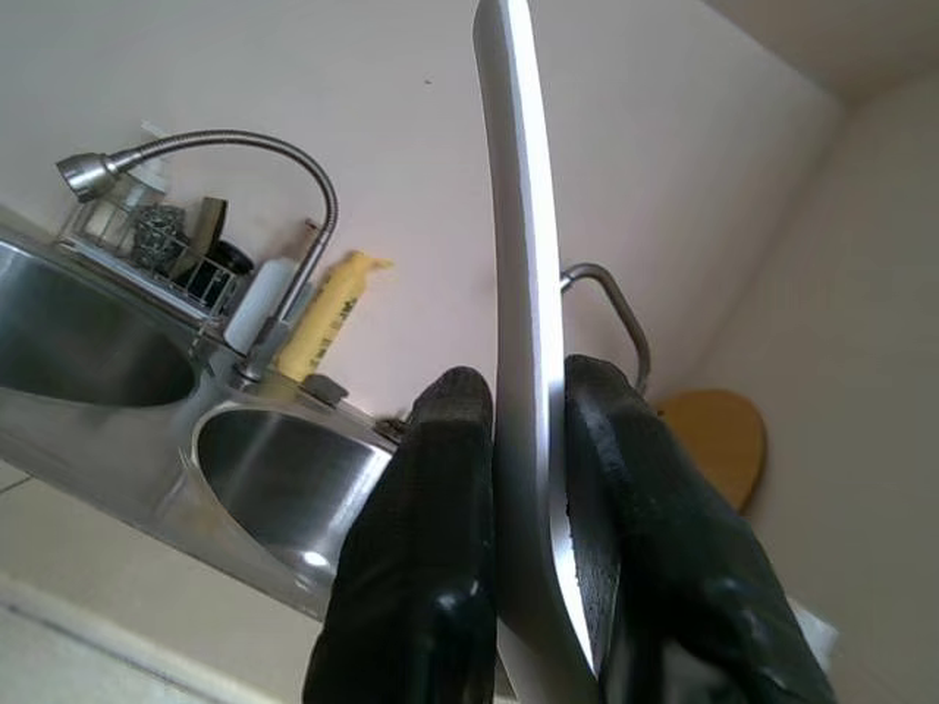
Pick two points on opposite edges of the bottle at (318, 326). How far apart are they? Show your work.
True size ≈ 18.5 cm
Edges: (283, 375), (369, 256)
Size in pixels = sqrt((369 - 283)^2 + (375 - 256)^2) = 147 px
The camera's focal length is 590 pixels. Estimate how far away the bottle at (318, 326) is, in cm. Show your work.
Depth = focal length * true size / size in pixels = 590 * 18.5 / 147 = 74.3 cm
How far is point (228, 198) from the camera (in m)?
0.763
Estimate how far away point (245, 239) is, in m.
0.769
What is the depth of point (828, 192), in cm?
81.2
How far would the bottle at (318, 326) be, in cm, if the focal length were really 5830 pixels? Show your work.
Depth = focal length * true size / size in pixels = 5830 * 18.5 / 147 = 733.7 cm
